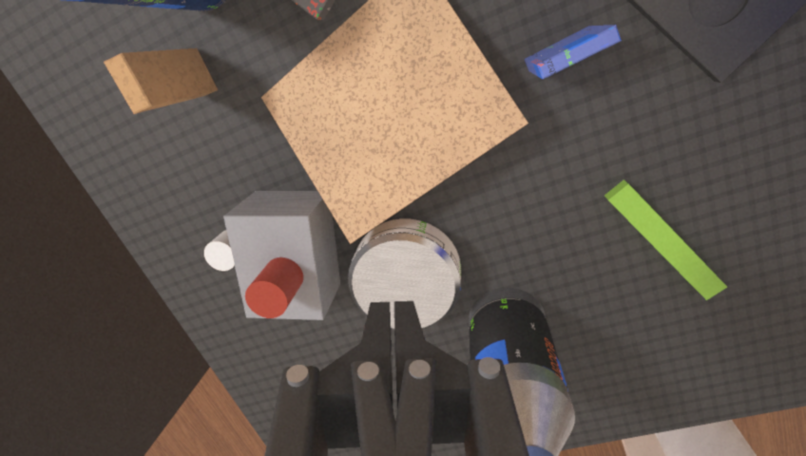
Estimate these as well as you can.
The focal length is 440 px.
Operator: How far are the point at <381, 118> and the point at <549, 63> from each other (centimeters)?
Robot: 11 cm
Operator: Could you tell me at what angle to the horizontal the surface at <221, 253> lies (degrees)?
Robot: 0°
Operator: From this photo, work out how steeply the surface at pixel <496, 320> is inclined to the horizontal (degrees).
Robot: 90°
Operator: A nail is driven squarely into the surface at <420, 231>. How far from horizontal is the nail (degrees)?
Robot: 1°
